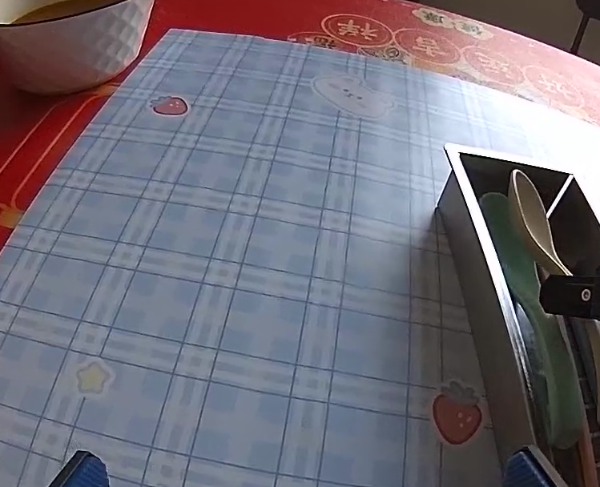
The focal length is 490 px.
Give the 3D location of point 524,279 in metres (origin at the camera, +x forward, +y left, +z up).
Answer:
(0.240, -0.117, -0.016)

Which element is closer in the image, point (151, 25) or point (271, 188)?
point (271, 188)

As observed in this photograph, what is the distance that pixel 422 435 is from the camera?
0.194 m

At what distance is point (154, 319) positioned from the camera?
0.711ft

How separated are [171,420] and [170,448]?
0.012m

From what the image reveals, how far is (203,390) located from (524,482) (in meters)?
0.140

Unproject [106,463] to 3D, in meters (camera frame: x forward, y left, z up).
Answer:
(0.169, 0.077, -0.084)

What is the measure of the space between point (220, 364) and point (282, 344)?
0.095ft

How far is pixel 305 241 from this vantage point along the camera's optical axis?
0.261 meters

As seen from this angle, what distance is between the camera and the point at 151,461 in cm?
17.3

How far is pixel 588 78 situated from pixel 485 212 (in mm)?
402

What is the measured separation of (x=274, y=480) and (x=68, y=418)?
89mm

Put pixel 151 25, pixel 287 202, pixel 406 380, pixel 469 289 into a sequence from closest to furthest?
pixel 406 380
pixel 469 289
pixel 287 202
pixel 151 25

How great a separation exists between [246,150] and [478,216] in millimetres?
149

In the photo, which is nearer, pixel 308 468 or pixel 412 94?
pixel 308 468

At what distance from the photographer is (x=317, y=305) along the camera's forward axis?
0.233 m

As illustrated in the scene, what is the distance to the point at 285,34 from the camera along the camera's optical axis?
440mm

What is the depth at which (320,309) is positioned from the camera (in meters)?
0.232

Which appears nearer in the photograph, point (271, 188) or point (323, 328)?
point (323, 328)

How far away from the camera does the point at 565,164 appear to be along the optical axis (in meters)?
0.359

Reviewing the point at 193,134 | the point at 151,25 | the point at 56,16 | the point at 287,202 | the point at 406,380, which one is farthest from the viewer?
the point at 151,25

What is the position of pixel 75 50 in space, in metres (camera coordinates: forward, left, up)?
(0.302, 0.154, 0.139)

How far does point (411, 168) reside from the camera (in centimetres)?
31.6
